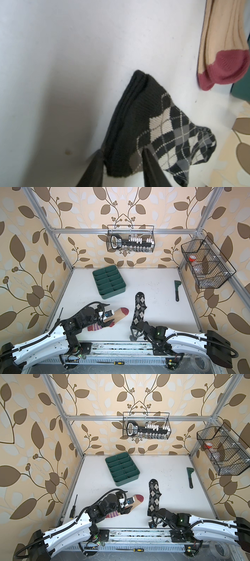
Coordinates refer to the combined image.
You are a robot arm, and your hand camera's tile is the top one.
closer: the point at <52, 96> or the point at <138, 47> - the point at <52, 96>
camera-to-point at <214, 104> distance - 0.25 m
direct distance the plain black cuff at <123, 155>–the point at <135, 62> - 0.07 m
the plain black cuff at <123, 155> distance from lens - 0.10 m
